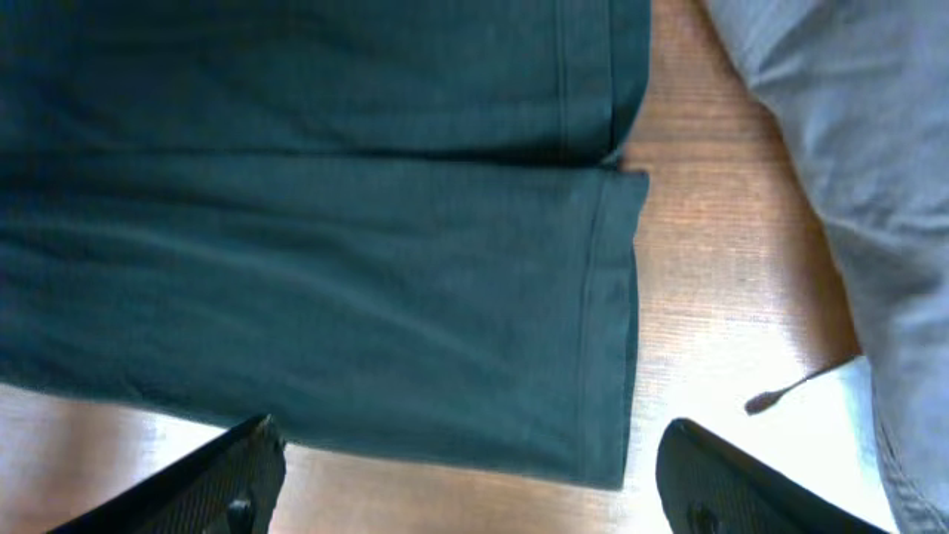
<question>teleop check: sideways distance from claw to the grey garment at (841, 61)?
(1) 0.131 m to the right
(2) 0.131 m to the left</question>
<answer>(1)</answer>
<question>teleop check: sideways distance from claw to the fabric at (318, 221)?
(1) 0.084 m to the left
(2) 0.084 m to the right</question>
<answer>(1)</answer>
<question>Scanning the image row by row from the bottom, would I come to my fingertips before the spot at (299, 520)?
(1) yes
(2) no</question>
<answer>(2)</answer>
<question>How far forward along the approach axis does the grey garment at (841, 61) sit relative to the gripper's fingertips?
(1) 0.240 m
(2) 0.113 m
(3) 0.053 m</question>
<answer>(2)</answer>
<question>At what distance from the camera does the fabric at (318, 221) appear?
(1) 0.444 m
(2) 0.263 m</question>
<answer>(2)</answer>
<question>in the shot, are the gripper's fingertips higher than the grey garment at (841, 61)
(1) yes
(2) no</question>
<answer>(2)</answer>
